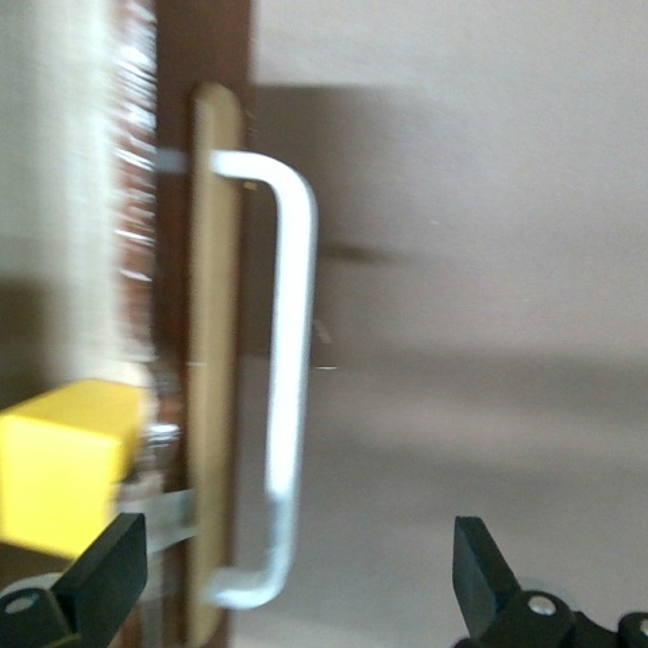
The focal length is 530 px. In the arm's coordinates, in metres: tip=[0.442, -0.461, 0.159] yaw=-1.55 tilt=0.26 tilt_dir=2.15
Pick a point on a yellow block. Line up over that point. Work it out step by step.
Yellow block: pixel (56, 466)
Going straight down, the gripper lands at: (377, 369)
Offset right in the image ≈ -0.085 m
Offset up in the image ≈ 0.015 m (measured in the arm's xy plane; from this camera angle, the point appears below the landing spot)
Image right, in the arm's axes = (cos(yaw), sin(yaw)) = (cos(-1.55), sin(-1.55)) = (0.021, -1.000)
Image up, in the arm's axes = (-sin(yaw), cos(yaw)) = (1.000, 0.021)
Move = offset right × image right + offset up × image up = -0.085 × (0.021, -1.000) + 0.015 × (1.000, 0.021) = (0.013, 0.085) m
Target = tip + move = (0.442, -0.461) + (0.013, 0.085) = (0.455, -0.376) m
Distance to move = √(0.013² + 0.085²) = 0.086 m
Lined up already (within 0.02 m)? 0.086 ≥ 0.02, so no
